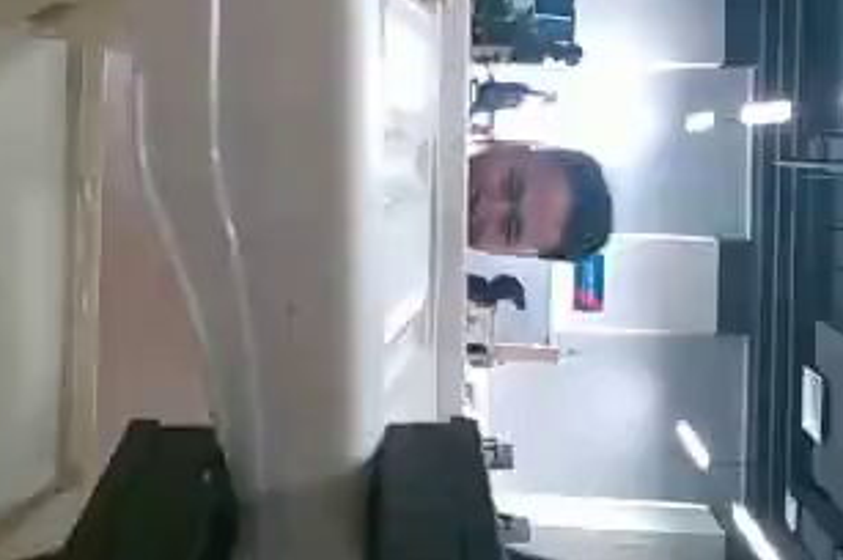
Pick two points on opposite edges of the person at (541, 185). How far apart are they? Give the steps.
Real size ≈ 16.5 cm
Opposite edges: (535, 256), (545, 146)
Size in pixels = sqrt((545 - 535)^2 + (256 - 146)^2) = 110 px
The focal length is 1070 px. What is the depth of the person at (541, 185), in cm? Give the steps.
Depth = focal length * real size / size in pixels = 1070 * 16.5 / 110 = 160.5 cm
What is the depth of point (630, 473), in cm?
665.3
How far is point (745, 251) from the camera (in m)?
6.599
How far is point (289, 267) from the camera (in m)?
0.127
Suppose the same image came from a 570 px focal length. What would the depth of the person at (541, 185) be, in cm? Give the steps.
Depth = focal length * real size / size in pixels = 570 * 16.5 / 110 = 85.5 cm
